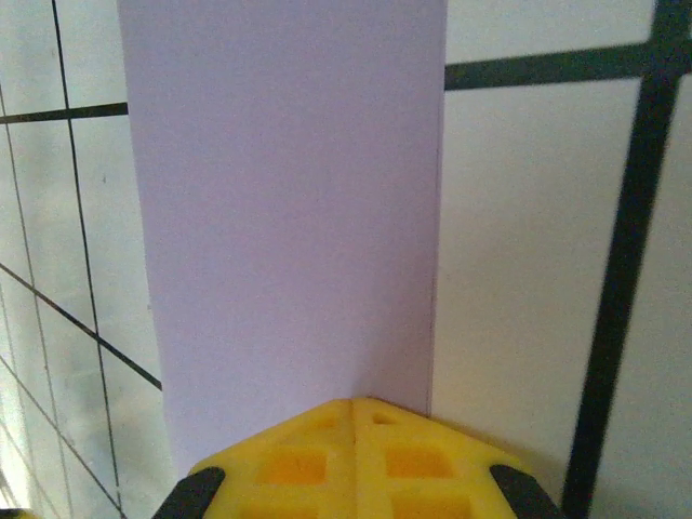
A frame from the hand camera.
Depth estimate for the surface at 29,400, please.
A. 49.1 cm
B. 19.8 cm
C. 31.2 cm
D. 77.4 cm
C. 31.2 cm

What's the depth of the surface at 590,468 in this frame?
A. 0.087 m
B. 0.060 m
B. 0.060 m

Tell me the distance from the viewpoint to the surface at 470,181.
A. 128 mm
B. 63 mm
B. 63 mm

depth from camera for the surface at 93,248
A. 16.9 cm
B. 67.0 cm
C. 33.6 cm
A. 16.9 cm

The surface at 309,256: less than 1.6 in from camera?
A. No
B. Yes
A. No

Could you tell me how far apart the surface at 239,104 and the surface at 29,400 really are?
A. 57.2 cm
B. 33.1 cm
B. 33.1 cm

